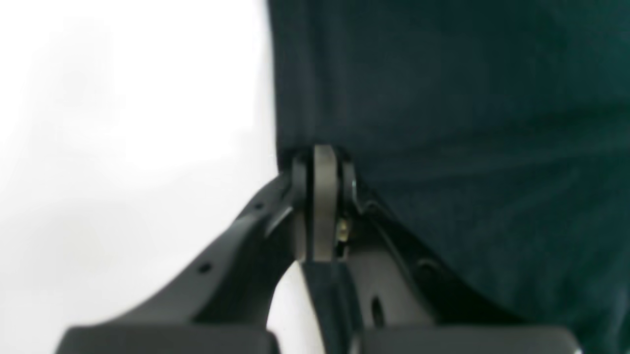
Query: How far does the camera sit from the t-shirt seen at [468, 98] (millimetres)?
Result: 127mm
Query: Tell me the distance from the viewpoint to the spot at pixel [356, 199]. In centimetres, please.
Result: 8.8cm
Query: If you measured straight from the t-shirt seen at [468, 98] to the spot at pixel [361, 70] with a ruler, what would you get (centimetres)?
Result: 5.3cm
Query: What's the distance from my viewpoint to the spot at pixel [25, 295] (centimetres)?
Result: 12.7cm
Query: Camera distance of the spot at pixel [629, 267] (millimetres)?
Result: 137mm
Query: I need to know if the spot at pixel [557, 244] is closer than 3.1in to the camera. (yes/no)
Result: no
